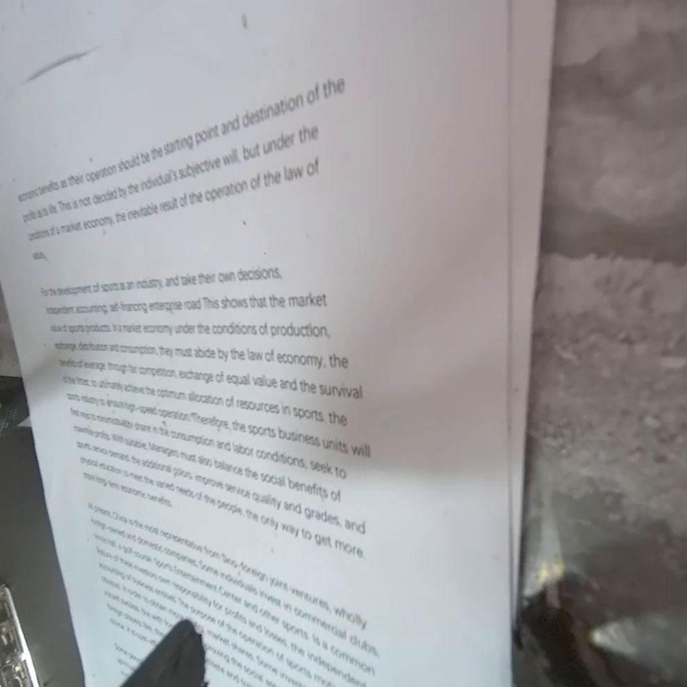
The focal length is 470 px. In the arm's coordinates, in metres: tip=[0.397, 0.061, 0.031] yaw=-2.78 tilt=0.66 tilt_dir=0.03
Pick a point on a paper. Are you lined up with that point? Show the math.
Paper: pixel (271, 169)
Spot straight below the gripper: (406, 588)
Offset right in the image ≈ -0.036 m
Offset up in the image ≈ 0.088 m
Image right, in the arm's axes = (cos(yaw), sin(yaw)) = (cos(-2.78), sin(-2.78)) = (-0.935, -0.354)
Image up, in the arm's axes = (-sin(yaw), cos(yaw)) = (0.354, -0.935)
Move = offset right · image right + offset up · image up = -0.036 · (-0.935, -0.354) + 0.088 · (0.354, -0.935) = (0.065, -0.070) m
Target = tip + move = (0.397, 0.061) + (0.065, -0.070) = (0.462, -0.009) m
Length of the move = √(0.065² + (-0.070)²) = 0.096 m
Lined up (within 0.02 m)? 0.096 ≥ 0.02, so no
